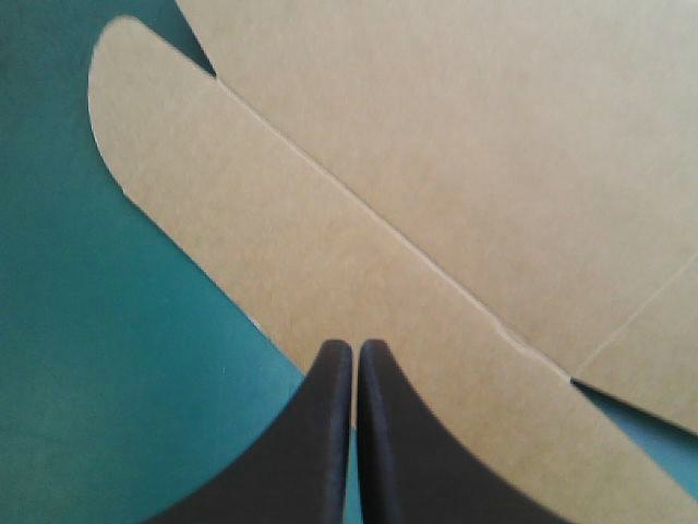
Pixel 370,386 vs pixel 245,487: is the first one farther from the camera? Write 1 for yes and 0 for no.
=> 1
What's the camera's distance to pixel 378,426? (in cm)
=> 8.4 centimetres.
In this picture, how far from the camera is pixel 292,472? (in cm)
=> 7.0 centimetres.
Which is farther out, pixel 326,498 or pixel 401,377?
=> Pixel 401,377.
